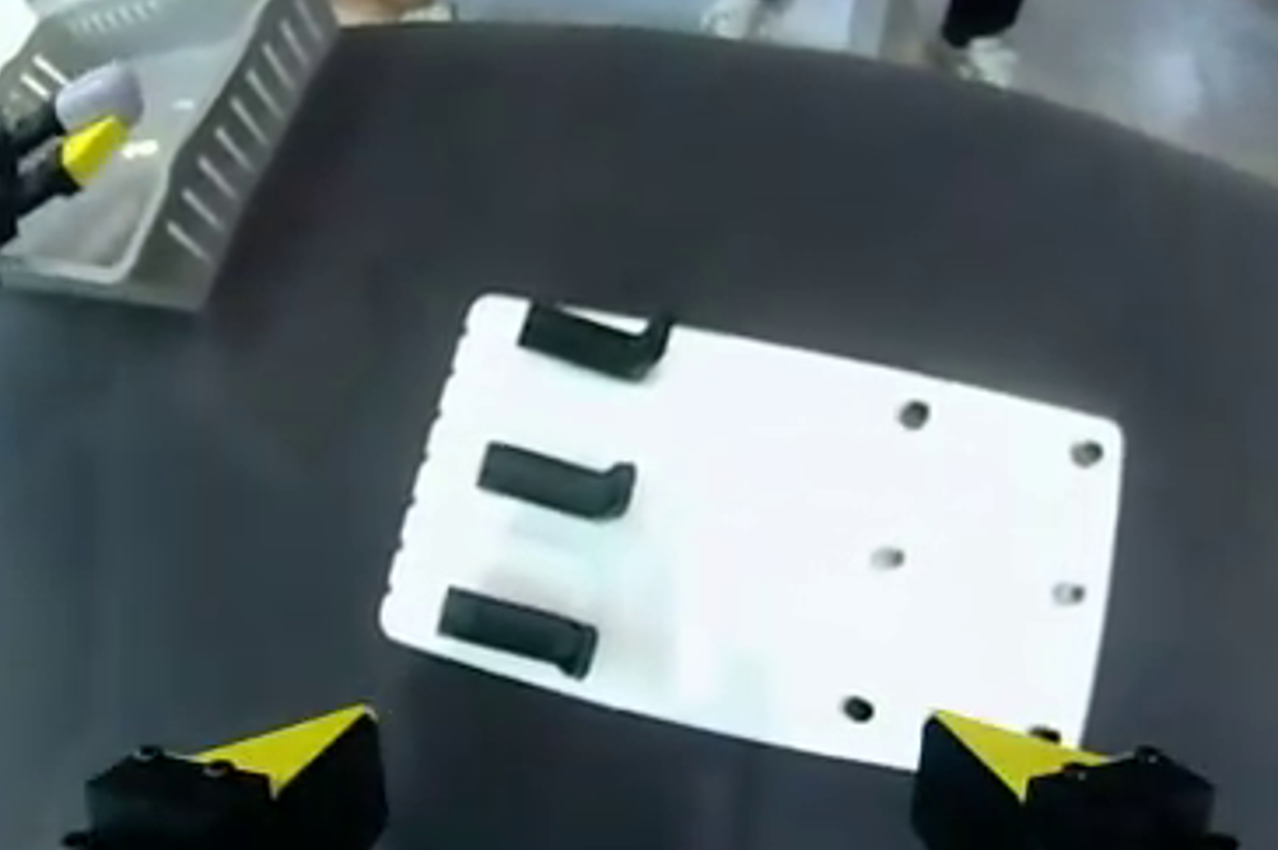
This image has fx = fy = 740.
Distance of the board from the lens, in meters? roughly 0.289 m
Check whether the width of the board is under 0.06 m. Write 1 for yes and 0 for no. 0
